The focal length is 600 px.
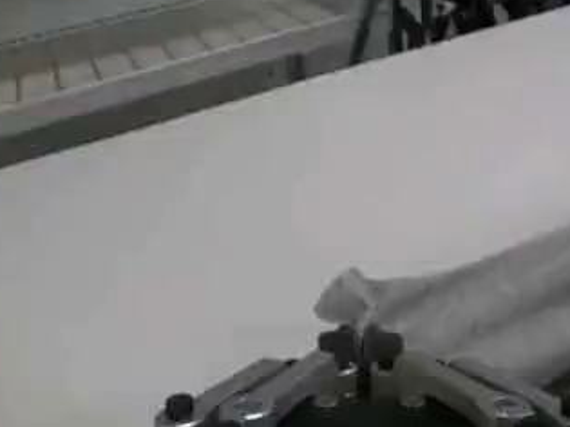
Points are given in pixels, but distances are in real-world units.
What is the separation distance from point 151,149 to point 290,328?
0.262m

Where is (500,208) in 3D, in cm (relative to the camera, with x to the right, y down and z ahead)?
(13.3, -0.3, 36.1)

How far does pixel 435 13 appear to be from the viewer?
1.167 m

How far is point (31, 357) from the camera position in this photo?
1.048ft

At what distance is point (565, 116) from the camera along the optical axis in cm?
44.9

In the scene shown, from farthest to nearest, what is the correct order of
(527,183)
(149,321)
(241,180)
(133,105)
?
(133,105) → (241,180) → (527,183) → (149,321)

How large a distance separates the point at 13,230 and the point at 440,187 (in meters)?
0.299

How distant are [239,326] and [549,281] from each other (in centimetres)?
15.4

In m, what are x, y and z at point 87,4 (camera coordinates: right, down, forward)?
(-0.380, -0.405, 1.168)

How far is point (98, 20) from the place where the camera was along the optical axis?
1188mm

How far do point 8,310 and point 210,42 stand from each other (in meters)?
0.719

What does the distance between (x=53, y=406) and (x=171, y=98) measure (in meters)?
1.047

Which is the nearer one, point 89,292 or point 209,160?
point 89,292

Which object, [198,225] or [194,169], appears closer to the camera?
[198,225]

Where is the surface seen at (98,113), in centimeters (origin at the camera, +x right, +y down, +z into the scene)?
(-37.4, -20.3, 122.4)

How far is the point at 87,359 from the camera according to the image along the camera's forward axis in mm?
311

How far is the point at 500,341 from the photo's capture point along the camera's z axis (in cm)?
25.1

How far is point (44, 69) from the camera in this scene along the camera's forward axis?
0.983 m

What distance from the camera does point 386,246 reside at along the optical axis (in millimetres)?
348

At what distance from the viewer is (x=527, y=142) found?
424mm

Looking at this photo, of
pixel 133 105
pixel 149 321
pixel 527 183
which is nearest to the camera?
pixel 149 321

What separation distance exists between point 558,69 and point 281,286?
359mm

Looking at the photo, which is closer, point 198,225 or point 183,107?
point 198,225
